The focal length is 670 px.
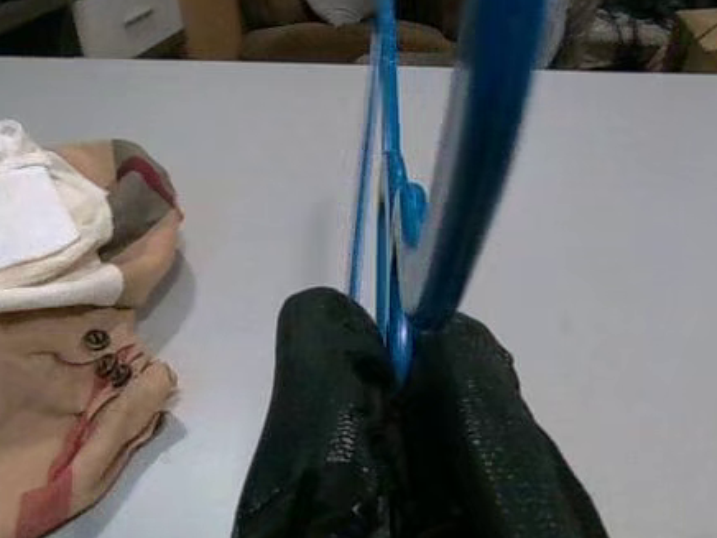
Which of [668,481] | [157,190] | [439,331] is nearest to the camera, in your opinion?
[439,331]

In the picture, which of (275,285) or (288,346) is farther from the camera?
(275,285)

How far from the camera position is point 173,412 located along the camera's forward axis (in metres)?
0.280

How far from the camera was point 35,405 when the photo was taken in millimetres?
249

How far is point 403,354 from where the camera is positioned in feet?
0.263

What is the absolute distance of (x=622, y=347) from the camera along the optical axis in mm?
305

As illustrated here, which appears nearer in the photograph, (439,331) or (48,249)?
(439,331)

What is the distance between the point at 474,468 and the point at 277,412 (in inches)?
0.84

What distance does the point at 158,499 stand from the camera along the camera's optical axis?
0.243 metres

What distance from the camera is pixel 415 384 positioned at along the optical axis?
0.075 meters

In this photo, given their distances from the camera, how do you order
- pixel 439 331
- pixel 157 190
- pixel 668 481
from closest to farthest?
pixel 439 331, pixel 668 481, pixel 157 190

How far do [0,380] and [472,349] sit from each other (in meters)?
0.230

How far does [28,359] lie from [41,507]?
6.4 centimetres

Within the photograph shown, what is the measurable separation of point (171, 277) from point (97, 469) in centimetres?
14.9

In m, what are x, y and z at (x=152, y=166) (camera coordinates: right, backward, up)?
(-0.104, -0.334, 0.051)

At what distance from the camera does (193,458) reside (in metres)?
0.258

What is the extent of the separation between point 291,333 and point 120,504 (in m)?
0.194

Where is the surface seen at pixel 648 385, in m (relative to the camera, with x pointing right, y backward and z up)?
(0.121, -0.283, -0.049)

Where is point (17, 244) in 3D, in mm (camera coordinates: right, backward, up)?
(-142, -273, 10)

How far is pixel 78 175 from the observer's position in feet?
1.034

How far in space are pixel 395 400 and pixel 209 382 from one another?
0.761 feet

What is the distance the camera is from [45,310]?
27.0cm
